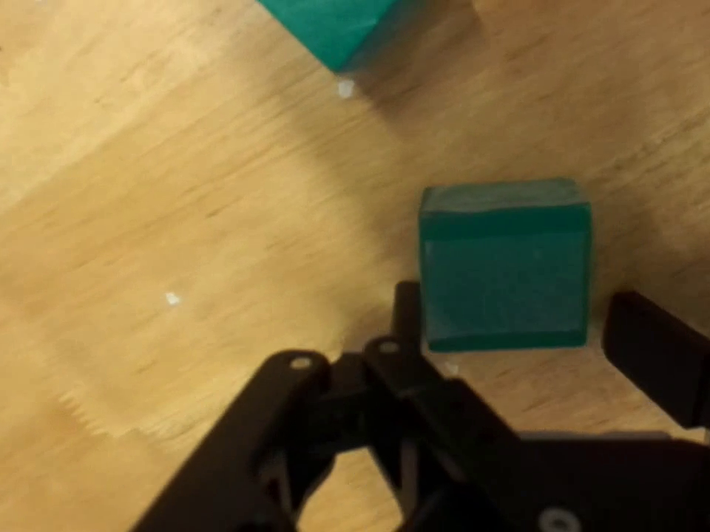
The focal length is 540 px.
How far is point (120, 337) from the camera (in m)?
0.176
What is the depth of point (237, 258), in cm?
16.3
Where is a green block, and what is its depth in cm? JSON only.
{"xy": [342, 28], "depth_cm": 10.6}
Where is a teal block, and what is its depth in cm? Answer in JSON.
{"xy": [506, 231], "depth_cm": 12.5}
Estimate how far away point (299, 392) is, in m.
0.104
